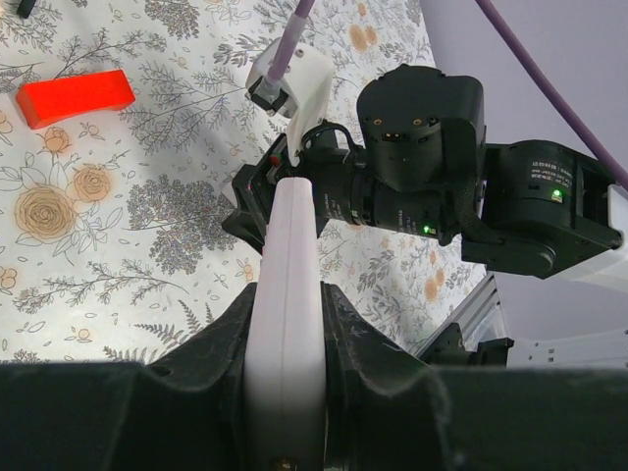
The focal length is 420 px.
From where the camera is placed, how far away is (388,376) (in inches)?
2.95

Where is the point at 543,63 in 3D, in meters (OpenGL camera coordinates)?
(0.387, 0.291, -0.722)

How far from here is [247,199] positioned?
308 mm

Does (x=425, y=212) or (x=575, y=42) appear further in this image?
(x=575, y=42)

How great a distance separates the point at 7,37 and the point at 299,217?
0.29 meters

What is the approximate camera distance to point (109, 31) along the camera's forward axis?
0.35 metres

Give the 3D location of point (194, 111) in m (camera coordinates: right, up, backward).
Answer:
(-0.114, 0.119, -0.401)

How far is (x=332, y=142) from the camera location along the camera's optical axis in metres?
0.34

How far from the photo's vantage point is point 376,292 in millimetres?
584

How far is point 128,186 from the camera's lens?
0.34m

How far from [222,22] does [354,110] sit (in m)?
0.22

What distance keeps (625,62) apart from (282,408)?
81.1 cm

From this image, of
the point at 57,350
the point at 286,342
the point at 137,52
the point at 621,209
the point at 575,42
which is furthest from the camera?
the point at 575,42

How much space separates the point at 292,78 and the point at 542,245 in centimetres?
18.6

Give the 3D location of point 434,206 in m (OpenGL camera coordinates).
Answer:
(0.079, 0.019, -0.281)

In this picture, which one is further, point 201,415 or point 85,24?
point 85,24

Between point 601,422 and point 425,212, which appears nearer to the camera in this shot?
point 601,422

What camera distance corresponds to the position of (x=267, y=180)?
307mm

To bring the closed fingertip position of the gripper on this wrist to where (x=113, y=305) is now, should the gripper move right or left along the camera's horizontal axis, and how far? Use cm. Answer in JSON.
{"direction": "left", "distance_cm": 15.1}

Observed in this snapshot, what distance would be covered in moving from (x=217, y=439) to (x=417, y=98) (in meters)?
0.21

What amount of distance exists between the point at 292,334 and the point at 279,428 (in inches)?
0.75

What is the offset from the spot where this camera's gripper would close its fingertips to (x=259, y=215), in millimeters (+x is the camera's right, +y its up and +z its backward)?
(-35, 35, -168)

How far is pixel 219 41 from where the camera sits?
1.419ft

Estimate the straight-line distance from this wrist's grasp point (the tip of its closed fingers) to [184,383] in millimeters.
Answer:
85

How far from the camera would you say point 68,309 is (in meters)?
0.30

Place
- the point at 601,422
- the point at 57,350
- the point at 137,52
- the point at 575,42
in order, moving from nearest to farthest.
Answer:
the point at 601,422 < the point at 57,350 < the point at 137,52 < the point at 575,42

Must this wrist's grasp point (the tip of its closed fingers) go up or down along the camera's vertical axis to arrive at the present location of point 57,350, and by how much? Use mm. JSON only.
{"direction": "down", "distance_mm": 62}
